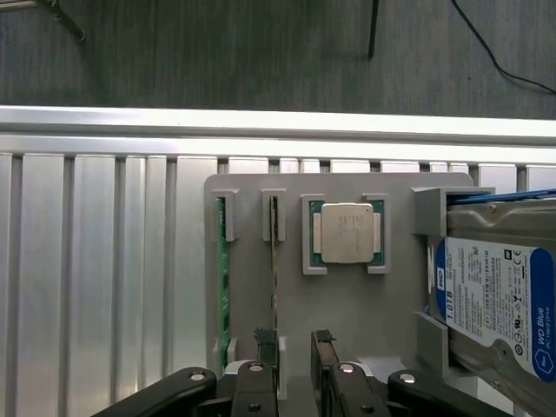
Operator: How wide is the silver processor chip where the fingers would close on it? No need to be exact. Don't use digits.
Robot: four centimetres
